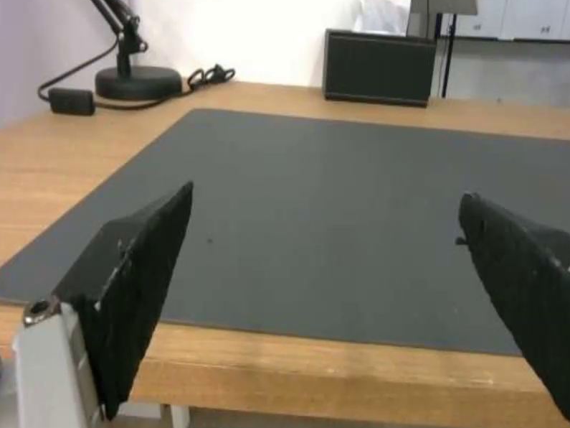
- Judging from the image, how far is the spot at pixel <325, 207> from the spot at pixel <471, 68>, in m?
- Around 3.069 metres, point to point.
- Quick one: depth of the spot at pixel <24, 151>, in m?
- Roughly 0.378 metres.
- the camera and the spot at pixel <325, 207> less than 0.18 metres apart? True or false?
- false
- Depth of the spot at pixel <553, 56> from the viewer, in m?
- Somewhere near 2.745 metres.
